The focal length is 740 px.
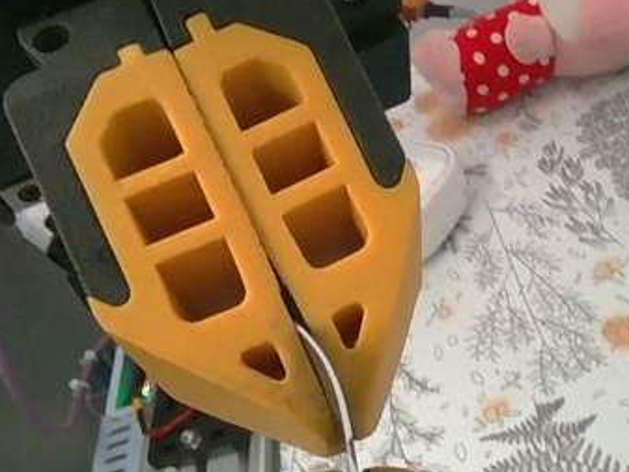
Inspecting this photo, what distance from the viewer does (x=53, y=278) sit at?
0.674 m

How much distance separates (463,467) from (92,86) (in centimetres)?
32.8

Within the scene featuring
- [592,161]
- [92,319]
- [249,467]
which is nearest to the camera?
[249,467]

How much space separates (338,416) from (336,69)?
0.170ft

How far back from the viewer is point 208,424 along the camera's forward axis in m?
0.466

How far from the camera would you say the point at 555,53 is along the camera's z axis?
1.660ft

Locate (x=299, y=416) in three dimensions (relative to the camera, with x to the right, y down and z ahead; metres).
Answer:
(-0.002, 0.026, 0.104)

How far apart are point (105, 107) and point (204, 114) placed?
0.015 m

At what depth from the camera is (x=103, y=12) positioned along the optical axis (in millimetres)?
121

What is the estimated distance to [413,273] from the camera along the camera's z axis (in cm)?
11.5

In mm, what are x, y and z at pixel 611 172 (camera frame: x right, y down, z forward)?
(194, -41, 470)

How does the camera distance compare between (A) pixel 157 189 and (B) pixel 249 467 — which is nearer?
(A) pixel 157 189

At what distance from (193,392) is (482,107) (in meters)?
0.465

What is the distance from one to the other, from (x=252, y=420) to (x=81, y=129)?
2.00 inches

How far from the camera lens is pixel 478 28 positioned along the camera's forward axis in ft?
1.720

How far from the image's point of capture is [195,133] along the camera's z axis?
0.361ft

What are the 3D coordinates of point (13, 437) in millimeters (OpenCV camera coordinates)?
(-223, 151, 558)

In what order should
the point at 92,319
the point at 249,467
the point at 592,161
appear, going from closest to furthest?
the point at 249,467 < the point at 592,161 < the point at 92,319

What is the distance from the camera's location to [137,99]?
111 mm

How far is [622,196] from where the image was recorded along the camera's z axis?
453 millimetres

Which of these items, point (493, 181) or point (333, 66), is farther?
point (493, 181)

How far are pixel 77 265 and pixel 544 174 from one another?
43.5 centimetres

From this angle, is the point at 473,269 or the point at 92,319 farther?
the point at 92,319
